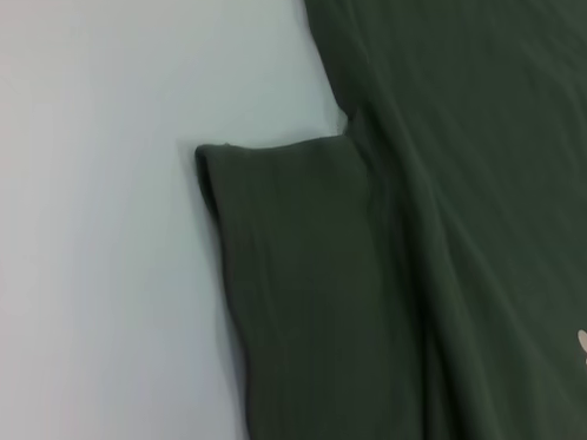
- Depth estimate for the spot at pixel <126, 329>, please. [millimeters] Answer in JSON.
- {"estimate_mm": 208}
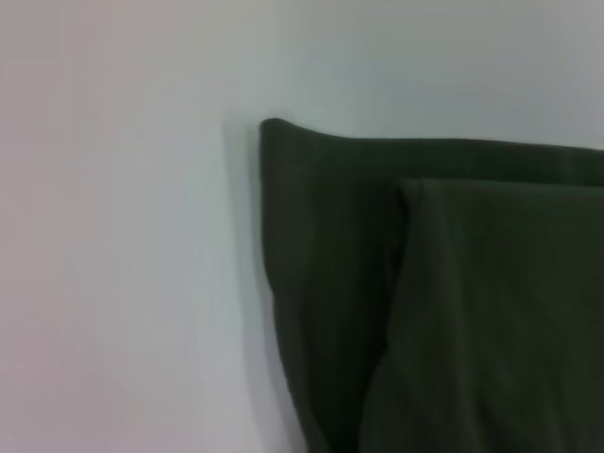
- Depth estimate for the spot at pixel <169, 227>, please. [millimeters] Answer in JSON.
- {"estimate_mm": 201}
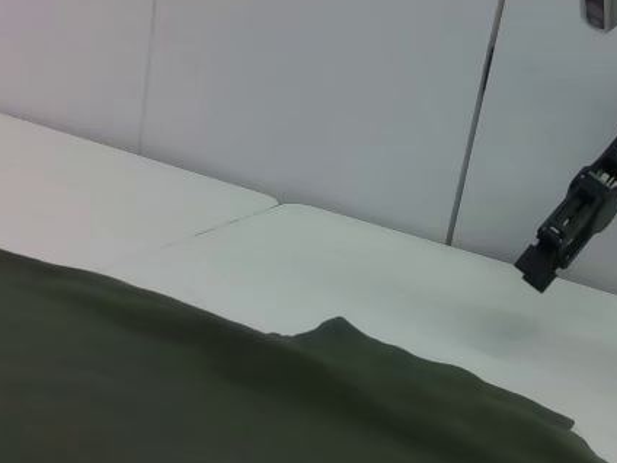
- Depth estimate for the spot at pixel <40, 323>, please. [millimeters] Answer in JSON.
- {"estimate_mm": 566}
